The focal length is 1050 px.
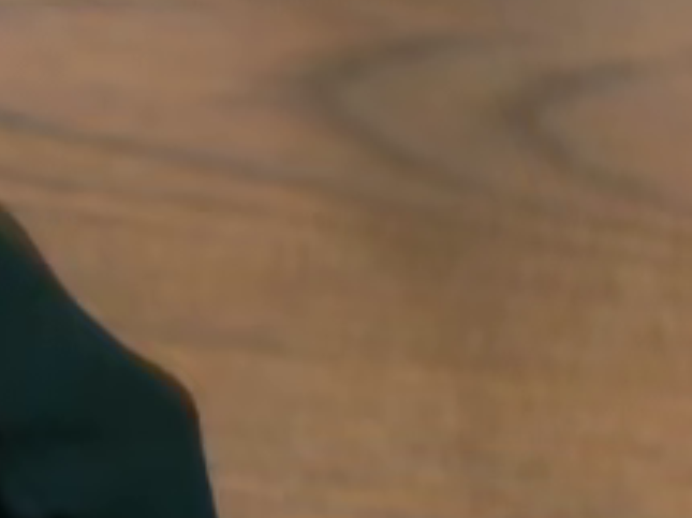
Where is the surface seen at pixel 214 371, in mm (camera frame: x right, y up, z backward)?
(-49, -44, -408)

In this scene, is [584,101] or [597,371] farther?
[584,101]

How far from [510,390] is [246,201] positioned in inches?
5.07

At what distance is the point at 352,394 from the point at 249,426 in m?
0.041

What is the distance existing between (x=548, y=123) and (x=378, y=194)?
0.078 meters

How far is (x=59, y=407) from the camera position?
39.5 cm

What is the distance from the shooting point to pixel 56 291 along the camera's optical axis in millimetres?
417

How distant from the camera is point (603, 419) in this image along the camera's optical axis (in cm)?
39.8

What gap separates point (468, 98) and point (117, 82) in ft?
0.464

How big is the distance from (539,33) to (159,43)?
6.18 inches

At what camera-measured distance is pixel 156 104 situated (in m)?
0.444

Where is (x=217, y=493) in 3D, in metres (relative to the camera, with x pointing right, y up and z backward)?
(-0.047, -0.088, -0.394)

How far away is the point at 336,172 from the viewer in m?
0.433

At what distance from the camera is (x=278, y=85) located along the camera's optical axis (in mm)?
446

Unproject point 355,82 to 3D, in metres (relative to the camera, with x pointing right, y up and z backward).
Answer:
(0.006, 0.072, -0.446)

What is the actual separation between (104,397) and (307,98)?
14.5cm

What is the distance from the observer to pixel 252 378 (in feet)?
1.336

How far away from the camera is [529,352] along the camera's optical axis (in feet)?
1.337

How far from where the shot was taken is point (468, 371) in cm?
40.6
